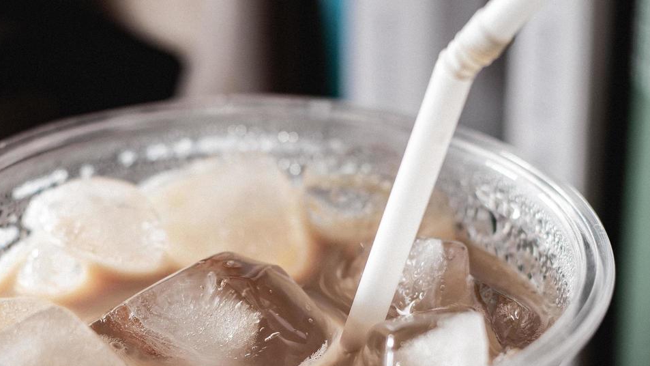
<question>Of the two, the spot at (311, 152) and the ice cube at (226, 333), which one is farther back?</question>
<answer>spot at (311, 152)</answer>
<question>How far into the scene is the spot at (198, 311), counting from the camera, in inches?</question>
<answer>10.1</answer>
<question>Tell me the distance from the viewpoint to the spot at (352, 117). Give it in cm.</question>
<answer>28.5</answer>
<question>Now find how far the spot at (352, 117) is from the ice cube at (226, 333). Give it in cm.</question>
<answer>5.0</answer>
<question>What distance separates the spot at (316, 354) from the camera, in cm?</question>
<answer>25.2</answer>
